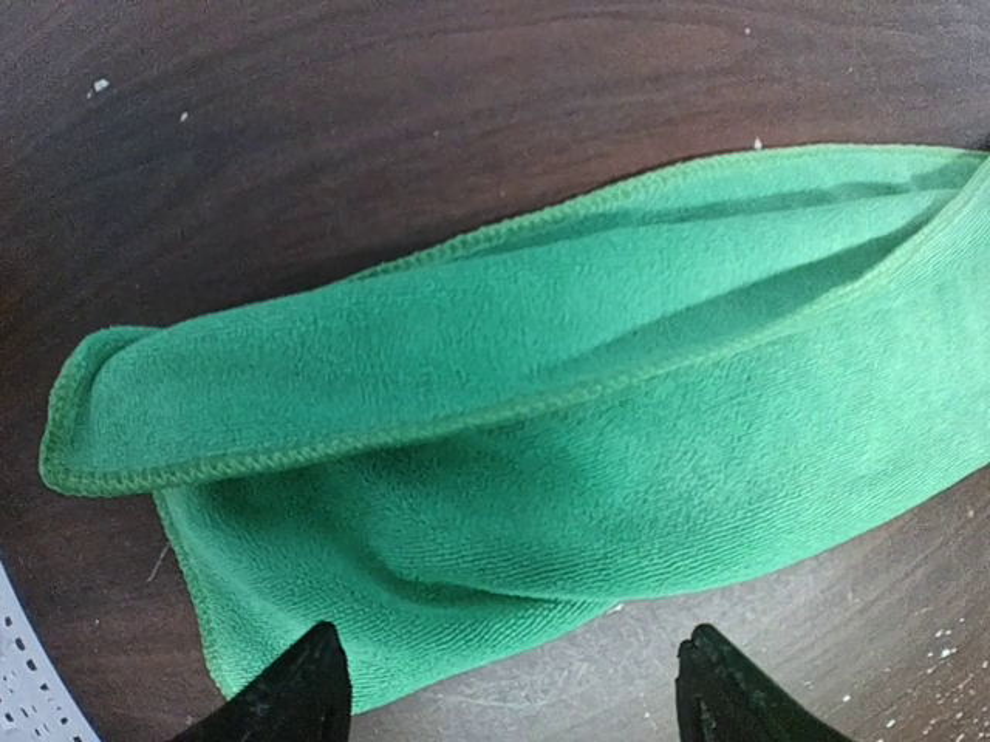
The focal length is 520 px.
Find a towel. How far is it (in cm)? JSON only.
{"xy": [511, 418], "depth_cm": 13.2}
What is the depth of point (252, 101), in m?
0.143
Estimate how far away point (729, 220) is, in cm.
14.1
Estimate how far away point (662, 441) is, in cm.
13.9
